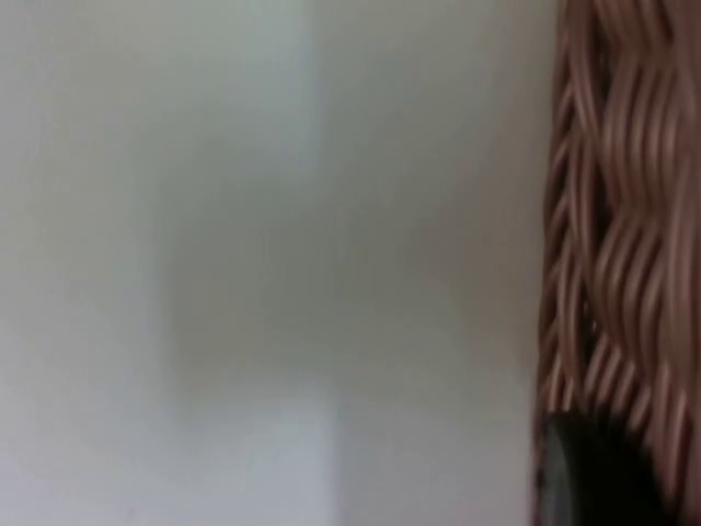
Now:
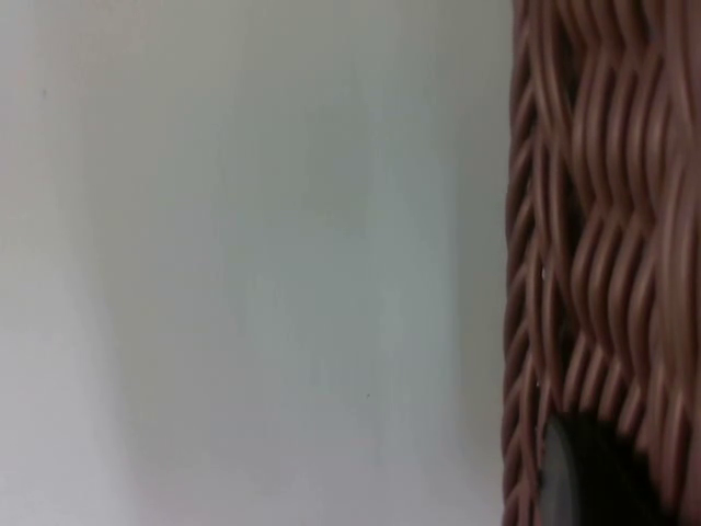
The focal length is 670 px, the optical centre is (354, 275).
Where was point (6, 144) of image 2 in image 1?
out of view
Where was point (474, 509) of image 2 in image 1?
out of view
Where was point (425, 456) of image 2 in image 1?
out of view
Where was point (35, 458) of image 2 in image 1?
out of view
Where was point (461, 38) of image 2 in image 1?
out of view
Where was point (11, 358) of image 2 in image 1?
out of view
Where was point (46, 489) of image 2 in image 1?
out of view
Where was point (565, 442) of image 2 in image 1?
on the gripper
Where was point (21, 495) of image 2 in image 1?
out of view
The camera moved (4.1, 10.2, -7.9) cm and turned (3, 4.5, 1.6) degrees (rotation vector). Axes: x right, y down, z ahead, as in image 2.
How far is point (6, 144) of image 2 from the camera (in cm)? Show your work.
Match in image 1: out of view, so can't triangulate
Estimated depth ≈ 17.1 cm
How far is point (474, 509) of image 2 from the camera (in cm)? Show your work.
Match in image 1: out of view, so can't triangulate
Estimated depth ≈ 23.6 cm
